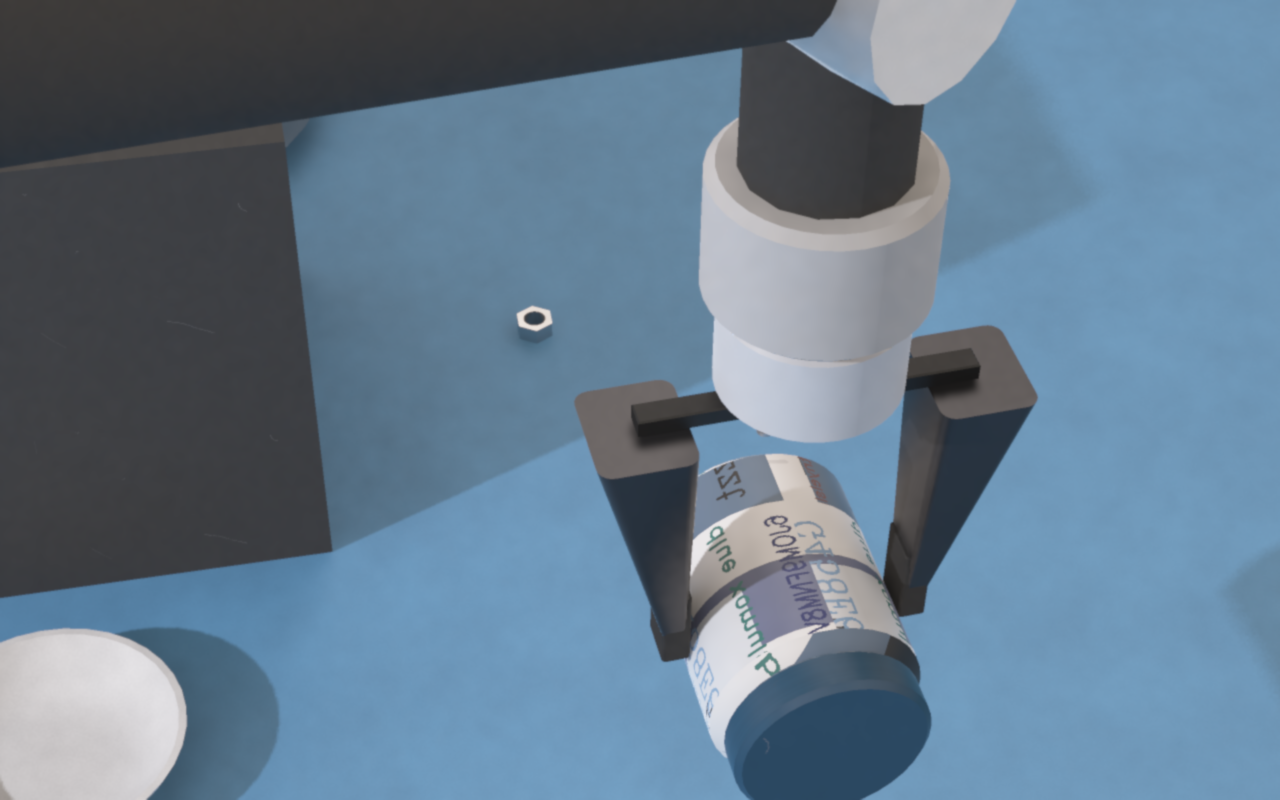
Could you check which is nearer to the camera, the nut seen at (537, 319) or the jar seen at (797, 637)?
jar
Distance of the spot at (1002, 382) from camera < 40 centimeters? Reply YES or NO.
NO.
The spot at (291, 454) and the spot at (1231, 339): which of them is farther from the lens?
spot at (1231, 339)
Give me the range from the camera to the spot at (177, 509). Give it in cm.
91.0
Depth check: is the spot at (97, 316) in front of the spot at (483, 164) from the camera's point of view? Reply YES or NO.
YES.
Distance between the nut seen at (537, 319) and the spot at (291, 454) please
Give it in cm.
19.2
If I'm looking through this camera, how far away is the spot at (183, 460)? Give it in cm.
89.2
